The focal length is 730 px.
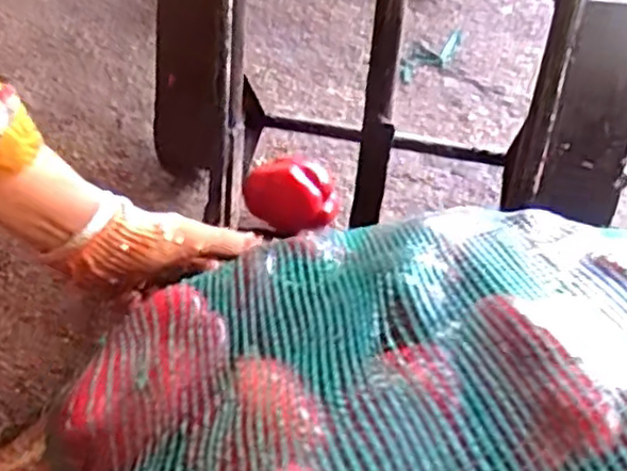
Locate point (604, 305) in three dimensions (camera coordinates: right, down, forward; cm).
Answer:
(15.5, 3.7, 40.0)

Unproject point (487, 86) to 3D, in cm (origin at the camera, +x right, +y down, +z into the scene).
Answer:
(27.7, -23.9, 117.2)

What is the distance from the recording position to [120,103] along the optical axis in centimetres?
113.4

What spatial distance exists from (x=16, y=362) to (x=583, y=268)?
647 mm

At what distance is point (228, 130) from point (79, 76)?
0.52m

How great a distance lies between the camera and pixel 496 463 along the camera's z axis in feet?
1.10

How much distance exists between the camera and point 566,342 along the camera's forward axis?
368 millimetres

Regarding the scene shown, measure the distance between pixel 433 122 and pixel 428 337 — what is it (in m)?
0.79

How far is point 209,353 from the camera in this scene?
0.45 metres

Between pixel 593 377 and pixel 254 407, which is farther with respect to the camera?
pixel 254 407

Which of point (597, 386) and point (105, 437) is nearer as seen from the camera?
point (597, 386)

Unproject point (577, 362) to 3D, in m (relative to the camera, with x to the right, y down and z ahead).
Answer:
(0.126, 0.060, 0.359)

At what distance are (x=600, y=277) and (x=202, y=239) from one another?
0.891 feet

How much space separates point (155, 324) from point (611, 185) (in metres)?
0.52

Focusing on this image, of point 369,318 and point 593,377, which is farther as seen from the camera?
point 369,318

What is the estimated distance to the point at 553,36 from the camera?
0.69 metres

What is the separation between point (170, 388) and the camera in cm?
43.7

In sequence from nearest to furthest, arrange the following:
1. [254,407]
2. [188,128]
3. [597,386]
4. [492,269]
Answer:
[597,386] < [254,407] < [492,269] < [188,128]

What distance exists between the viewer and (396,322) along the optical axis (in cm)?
41.6

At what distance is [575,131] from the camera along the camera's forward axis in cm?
74.5

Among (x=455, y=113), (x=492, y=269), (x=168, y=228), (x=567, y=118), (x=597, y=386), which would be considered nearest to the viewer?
(x=597, y=386)

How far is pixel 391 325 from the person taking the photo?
0.41 metres

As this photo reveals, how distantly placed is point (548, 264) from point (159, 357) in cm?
24.2
